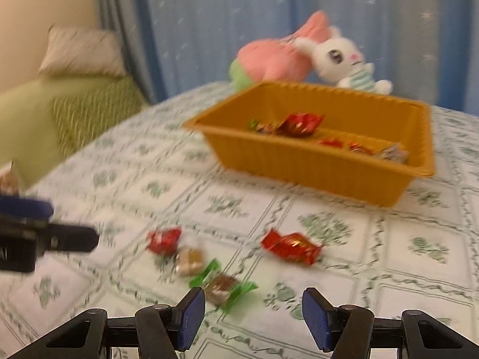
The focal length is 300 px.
- Someone behind the camera has a finger on the red foil packet at [294, 248]. Should I tell them to slide it right or left to reach the red candy at [162, 241]?
- Left
- In the camera image, which way should you not move to go from the red foil packet at [294, 248] toward the red candy at [162, 241], left or right?
- Right
- If the orange tray at [374, 120] were slid sideways to the farther side edge of the photo, which edge would it reach, right or left?
- Left
